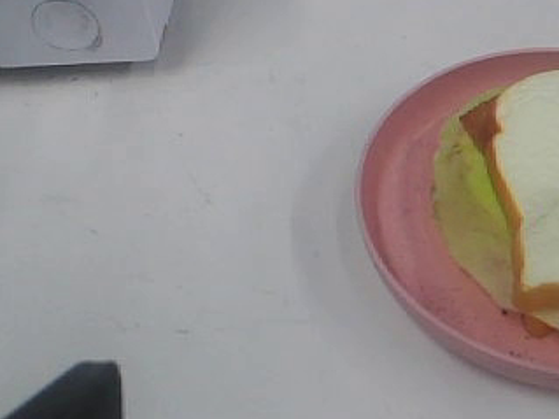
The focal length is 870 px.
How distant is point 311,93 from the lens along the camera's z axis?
524mm

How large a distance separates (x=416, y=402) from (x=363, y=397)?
0.078 feet

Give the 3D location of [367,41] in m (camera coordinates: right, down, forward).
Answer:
(0.055, -0.107, 0.550)

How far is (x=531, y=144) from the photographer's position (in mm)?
414

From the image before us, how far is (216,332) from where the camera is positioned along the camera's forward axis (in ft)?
1.399

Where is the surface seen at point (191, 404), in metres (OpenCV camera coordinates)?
(-0.039, 0.088, 0.404)

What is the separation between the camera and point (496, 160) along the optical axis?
41.3 cm

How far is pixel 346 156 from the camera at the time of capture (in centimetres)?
48.9

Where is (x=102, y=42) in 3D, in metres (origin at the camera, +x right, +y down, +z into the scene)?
(-0.100, -0.096, 0.517)

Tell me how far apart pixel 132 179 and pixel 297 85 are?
11.4cm

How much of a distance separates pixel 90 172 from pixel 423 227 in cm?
18.8

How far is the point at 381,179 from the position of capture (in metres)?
0.459

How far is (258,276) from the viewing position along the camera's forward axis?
17.48 inches

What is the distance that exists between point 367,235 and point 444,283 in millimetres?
44

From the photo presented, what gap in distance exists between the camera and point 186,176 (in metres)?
0.492

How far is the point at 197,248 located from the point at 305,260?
57mm

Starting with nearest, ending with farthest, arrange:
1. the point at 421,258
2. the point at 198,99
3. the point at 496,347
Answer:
the point at 496,347 → the point at 421,258 → the point at 198,99

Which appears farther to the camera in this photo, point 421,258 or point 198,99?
point 198,99

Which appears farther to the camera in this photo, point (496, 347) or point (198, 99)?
point (198, 99)

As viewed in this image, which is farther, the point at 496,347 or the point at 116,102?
the point at 116,102

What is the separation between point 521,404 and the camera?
0.384 m

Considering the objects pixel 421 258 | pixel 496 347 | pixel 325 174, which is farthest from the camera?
pixel 325 174

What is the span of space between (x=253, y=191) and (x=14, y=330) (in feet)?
0.446
